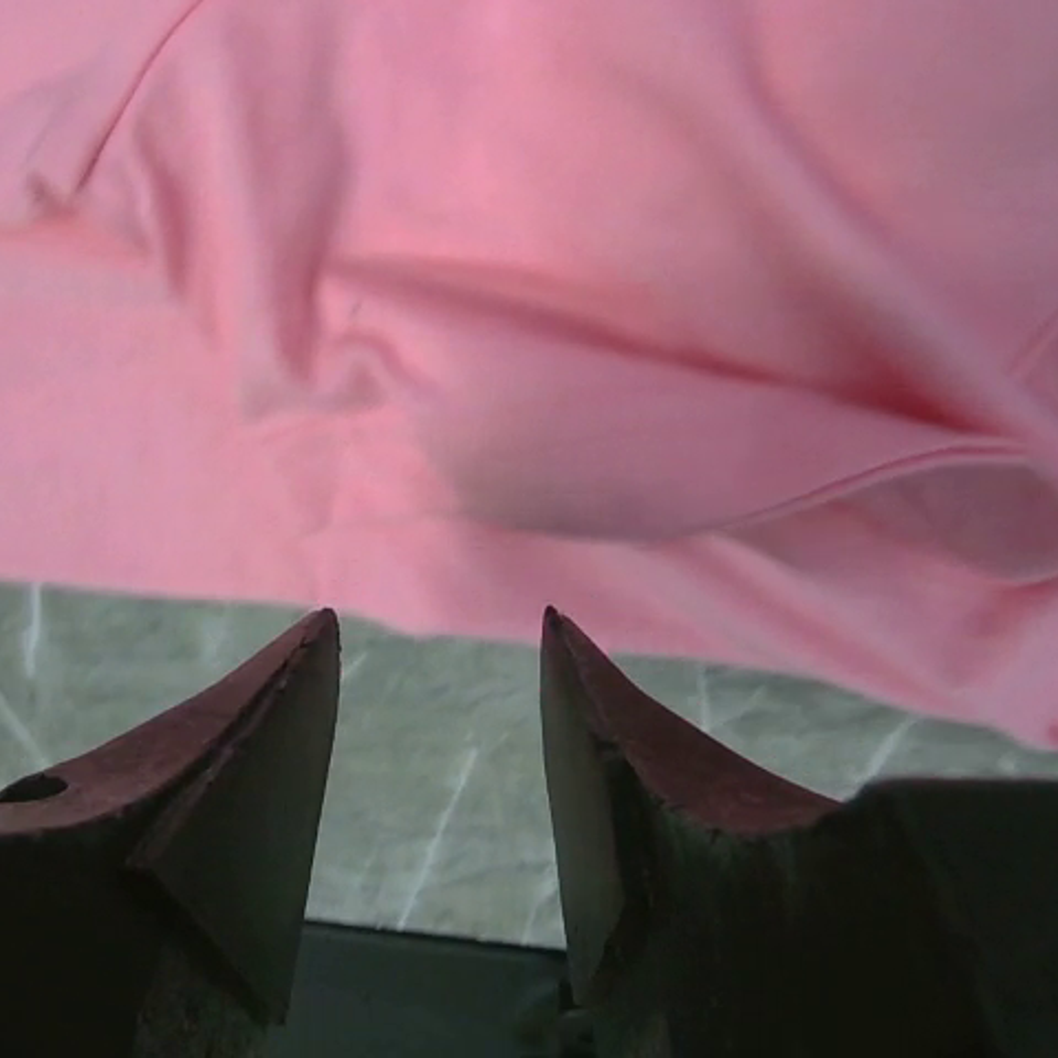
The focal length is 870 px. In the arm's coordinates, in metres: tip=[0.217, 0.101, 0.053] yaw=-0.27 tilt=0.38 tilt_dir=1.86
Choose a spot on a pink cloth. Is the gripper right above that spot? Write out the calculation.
Pink cloth: pixel (717, 329)
Going straight down, the gripper lands at: (488, 500)
Offset right in the image ≈ 0.042 m
Offset up in the image ≈ 0.042 m
Image right, in the arm's axes = (cos(yaw), sin(yaw)) = (cos(-0.27), sin(-0.27)) = (0.964, -0.267)
Image up, in the arm's axes = (-sin(yaw), cos(yaw)) = (0.267, 0.964)
Move = offset right × image right + offset up × image up = 0.042 × (0.964, -0.267) + 0.042 × (0.267, 0.964) = (0.052, 0.029) m
Target = tip + move = (0.217, 0.101) + (0.052, 0.029) = (0.269, 0.130) m
Distance to move = √(0.052² + 0.029²) = 0.060 m
Lined up (within 0.02 m)? 0.060 ≥ 0.02, so no
